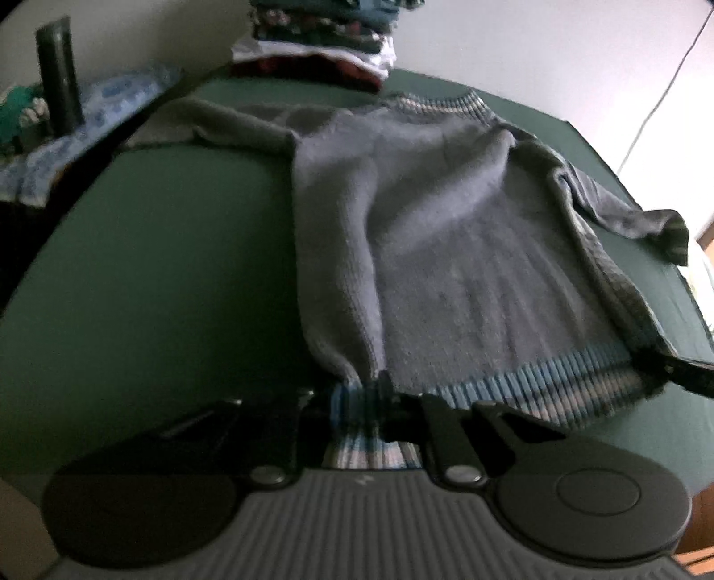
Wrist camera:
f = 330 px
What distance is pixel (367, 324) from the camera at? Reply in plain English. Pixel (367, 324) is at a depth of 15 cm.
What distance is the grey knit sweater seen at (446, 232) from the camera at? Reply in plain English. The grey knit sweater seen at (446, 232) is at a depth of 24 cm.
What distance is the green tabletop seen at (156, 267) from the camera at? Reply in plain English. The green tabletop seen at (156, 267) is at a depth of 18 cm.
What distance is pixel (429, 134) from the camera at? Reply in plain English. Pixel (429, 134) is at a depth of 32 cm.
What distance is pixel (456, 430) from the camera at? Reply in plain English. Pixel (456, 430) is at a depth of 8 cm.
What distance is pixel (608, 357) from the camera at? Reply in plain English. Pixel (608, 357) is at a depth of 19 cm.
